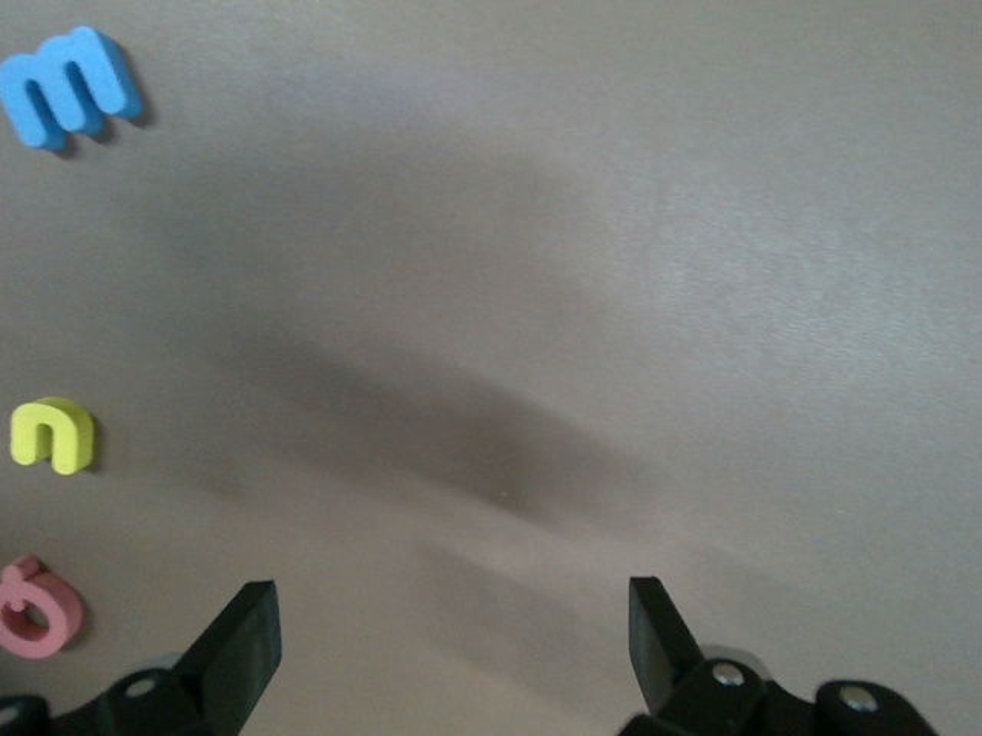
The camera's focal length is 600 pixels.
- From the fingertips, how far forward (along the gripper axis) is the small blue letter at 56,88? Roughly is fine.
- 1 in forward.
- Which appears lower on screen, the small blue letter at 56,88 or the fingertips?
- The fingertips.
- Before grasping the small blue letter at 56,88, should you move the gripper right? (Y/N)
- N
